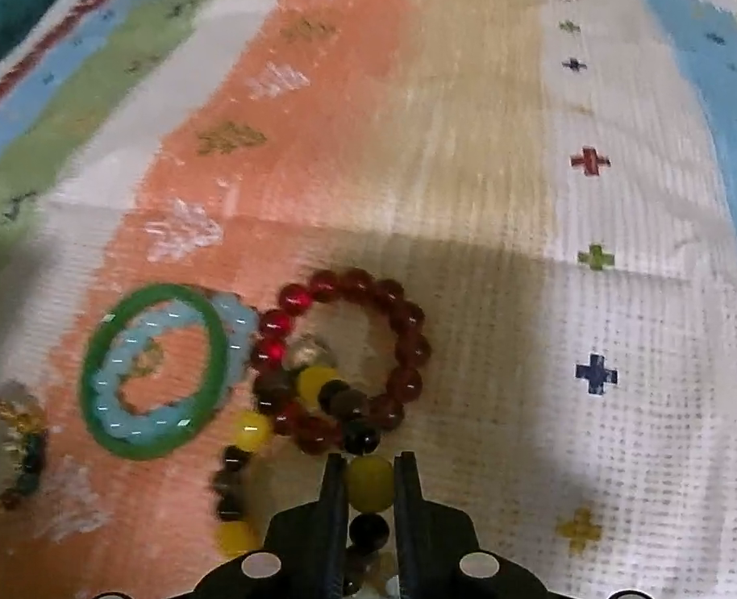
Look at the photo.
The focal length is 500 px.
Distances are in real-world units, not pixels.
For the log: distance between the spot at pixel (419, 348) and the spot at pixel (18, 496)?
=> roughly 18.1 centimetres
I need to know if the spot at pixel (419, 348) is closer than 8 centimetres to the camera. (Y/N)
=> N
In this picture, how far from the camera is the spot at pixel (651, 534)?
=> roughly 13.3 centimetres
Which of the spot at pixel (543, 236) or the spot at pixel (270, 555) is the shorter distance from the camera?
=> the spot at pixel (270, 555)
